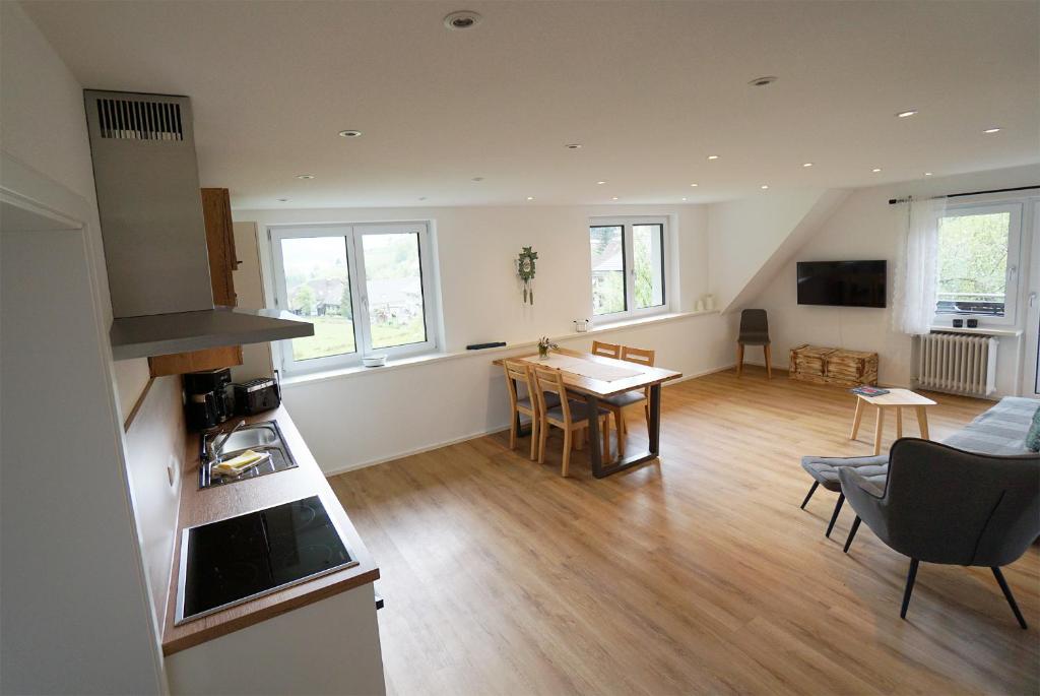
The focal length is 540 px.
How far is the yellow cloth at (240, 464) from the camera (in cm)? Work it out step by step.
Endpoints: (213, 474), (267, 451)
Actual size ≈ 28.9 cm
Apparent size = √((267 - 213)² + (474 - 451)²) = 59 px
Distance = focal length × actual size / apparent size = 540 × 28.9 / 59 = 264.5 cm
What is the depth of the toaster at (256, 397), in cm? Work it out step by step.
Endpoints: (232, 397), (281, 397)
Actual size ≈ 32.6 cm
Apparent size = 281 - 232 = 49 px
Distance = focal length × actual size / apparent size = 540 × 32.6 / 49 = 359.3 cm
